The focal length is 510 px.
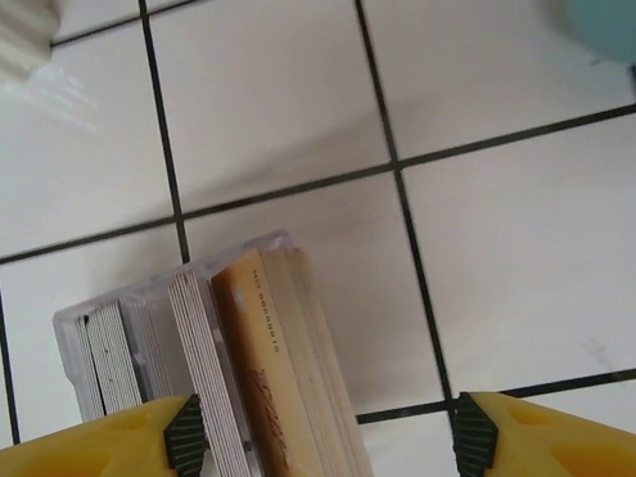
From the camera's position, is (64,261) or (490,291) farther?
(64,261)

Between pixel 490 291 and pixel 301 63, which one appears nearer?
pixel 490 291

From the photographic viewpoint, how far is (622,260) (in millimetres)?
196

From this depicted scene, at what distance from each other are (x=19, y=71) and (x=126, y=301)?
0.146 meters

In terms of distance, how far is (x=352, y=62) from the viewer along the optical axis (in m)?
0.221

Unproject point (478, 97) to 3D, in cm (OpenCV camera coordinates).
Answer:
(6.7, -5.9, 21.0)

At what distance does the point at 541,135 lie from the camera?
20.5cm

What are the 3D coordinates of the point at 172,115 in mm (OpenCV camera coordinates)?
(-67, -57, 234)

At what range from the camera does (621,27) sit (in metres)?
0.196

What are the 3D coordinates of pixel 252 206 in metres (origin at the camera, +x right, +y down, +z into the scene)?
(-0.029, -0.014, 0.225)

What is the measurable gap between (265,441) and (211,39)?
0.576 ft

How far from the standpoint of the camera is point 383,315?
211 mm

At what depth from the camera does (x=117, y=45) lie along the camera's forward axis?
24.2 centimetres

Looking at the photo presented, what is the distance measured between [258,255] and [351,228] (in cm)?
7.8

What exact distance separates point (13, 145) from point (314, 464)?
0.705 ft

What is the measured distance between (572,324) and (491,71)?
0.353ft

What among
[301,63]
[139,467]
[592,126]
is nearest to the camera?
[139,467]

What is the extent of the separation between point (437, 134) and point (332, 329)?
3.66 inches

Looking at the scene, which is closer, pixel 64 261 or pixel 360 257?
pixel 360 257

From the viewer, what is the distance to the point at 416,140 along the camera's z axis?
0.701ft

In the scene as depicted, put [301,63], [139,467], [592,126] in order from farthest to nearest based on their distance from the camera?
[301,63], [592,126], [139,467]

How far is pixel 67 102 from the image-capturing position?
9.65 inches

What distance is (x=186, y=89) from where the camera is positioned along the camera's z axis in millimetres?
234
